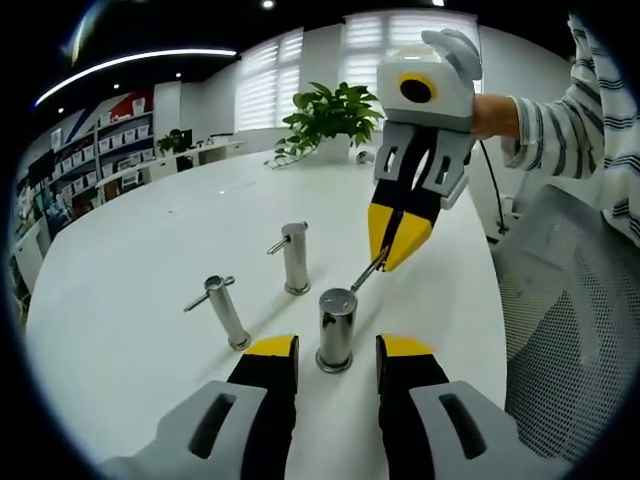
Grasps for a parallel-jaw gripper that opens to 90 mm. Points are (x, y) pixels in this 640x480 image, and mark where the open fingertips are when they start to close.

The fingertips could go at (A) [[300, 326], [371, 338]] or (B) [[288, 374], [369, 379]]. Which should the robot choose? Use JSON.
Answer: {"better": "A", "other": "misses"}

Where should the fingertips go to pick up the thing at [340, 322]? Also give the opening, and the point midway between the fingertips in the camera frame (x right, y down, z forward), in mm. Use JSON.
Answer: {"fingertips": [[300, 329], [370, 338]], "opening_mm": 43, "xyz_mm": [0, 54, 120]}

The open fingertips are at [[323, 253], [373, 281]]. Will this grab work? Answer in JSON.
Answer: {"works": false, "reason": "misses"}

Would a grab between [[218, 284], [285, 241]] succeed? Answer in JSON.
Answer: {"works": false, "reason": "misses"}

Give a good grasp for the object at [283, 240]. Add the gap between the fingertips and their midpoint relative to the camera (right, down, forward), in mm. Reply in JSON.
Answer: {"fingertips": [[277, 254], [308, 267]], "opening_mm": 34, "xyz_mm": [-37, 14, 183]}

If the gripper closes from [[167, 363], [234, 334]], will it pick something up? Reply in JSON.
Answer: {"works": false, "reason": "slips"}

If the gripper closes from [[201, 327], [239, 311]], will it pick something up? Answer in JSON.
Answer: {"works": false, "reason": "too_narrow"}

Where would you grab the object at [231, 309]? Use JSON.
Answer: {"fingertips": [[188, 332], [252, 304]]}

